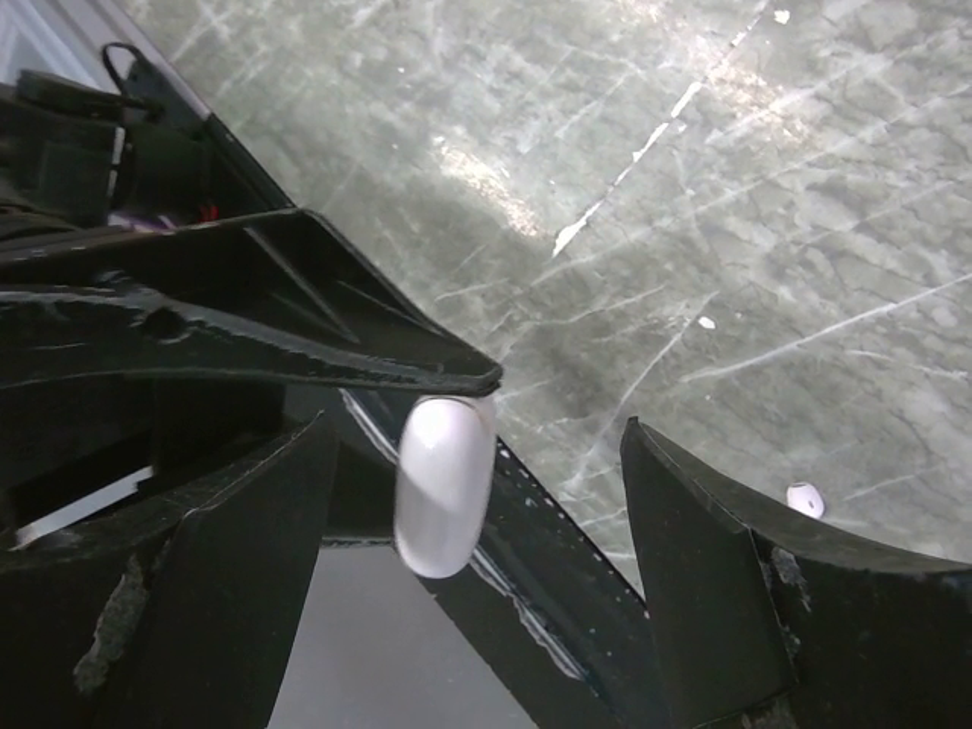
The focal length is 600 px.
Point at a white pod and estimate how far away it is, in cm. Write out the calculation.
Pixel: (447, 448)
Endpoints: (396, 484), (490, 491)
Size in the image = √((490 − 396)² + (491 − 484)²) = 94 px
Real size ≈ 2.5 cm
Depth = focal length × real size ÷ size in the image = 600 × 2.5 ÷ 94 = 16.0 cm
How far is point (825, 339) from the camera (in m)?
0.277
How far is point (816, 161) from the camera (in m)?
0.269
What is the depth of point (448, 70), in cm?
34.5
